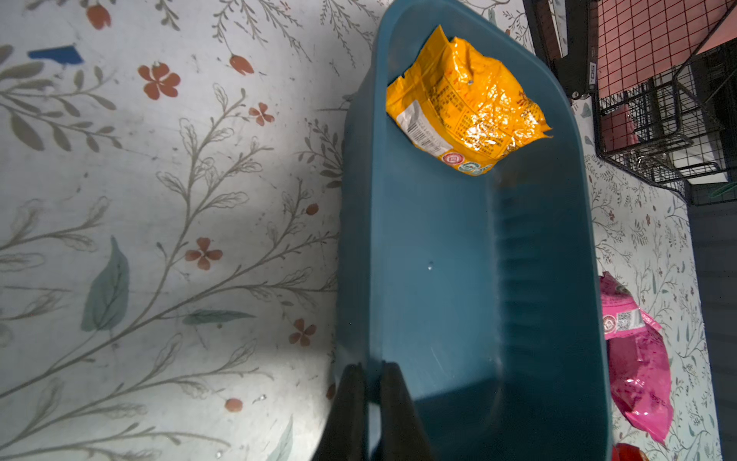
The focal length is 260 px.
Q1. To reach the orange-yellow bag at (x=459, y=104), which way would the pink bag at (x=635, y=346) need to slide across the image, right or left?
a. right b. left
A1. b

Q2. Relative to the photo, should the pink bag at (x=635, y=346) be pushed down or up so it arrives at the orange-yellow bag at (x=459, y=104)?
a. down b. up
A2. b

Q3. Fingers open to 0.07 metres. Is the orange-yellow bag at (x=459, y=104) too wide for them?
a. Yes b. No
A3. a

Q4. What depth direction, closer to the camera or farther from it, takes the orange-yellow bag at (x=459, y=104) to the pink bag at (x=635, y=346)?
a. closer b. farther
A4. b

